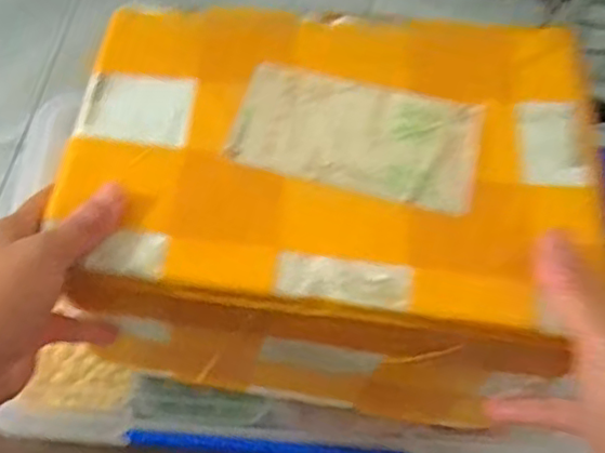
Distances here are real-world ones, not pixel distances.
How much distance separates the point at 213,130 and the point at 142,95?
50mm

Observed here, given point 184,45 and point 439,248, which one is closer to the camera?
point 439,248

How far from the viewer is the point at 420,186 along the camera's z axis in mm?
371

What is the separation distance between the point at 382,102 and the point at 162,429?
0.895 feet

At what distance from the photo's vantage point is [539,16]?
6.045ft

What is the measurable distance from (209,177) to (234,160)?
1.8 cm

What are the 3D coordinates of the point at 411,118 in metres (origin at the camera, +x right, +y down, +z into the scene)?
(0.058, -0.061, 0.391)

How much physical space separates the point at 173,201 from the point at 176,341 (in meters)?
0.106

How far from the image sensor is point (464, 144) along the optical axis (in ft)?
1.263

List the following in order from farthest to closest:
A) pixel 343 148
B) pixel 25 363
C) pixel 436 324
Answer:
pixel 343 148
pixel 436 324
pixel 25 363

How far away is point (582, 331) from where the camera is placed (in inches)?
12.88

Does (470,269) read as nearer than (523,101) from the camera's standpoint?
Yes

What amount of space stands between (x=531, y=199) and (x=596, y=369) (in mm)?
91

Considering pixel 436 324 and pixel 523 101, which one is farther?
pixel 523 101

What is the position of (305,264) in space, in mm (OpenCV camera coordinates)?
(0, 18, 337)

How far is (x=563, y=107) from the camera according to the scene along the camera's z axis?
40.2 cm

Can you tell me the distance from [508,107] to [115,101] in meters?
0.223

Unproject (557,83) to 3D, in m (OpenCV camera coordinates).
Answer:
(0.140, -0.082, 0.410)

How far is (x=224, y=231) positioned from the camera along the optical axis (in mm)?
347

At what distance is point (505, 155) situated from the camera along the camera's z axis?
0.383 m

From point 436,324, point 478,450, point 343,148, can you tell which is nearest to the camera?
point 436,324

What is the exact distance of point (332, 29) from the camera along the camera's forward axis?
42.5 centimetres

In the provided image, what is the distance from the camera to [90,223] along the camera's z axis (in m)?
0.322
